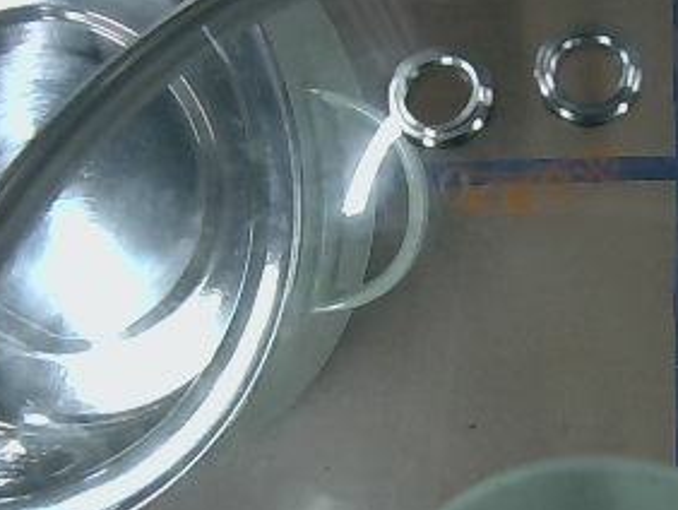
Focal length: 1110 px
Q1. I need to know: is the point at (217, 501) nearer the camera than the point at (272, 44) is?
(A) No (B) Yes
A1. (A)

Q2. distance camera the point at (635, 265)
(A) 208 mm (B) 307 mm (C) 141 mm (D) 454 mm
A2. (D)

Q3. what is distance of the point at (607, 121) to the camera
(A) 125 mm (B) 392 mm (C) 70 mm (D) 221 mm
A3. (B)

